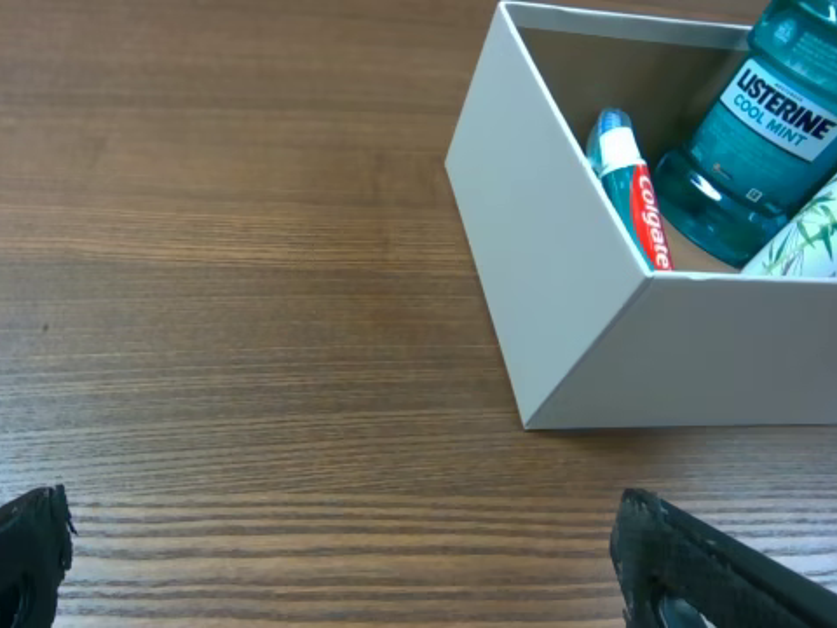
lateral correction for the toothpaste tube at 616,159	right
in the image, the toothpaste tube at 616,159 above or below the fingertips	above
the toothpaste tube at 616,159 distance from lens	28 cm
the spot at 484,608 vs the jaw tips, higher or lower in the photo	lower
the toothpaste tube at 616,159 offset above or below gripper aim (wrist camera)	2 cm up
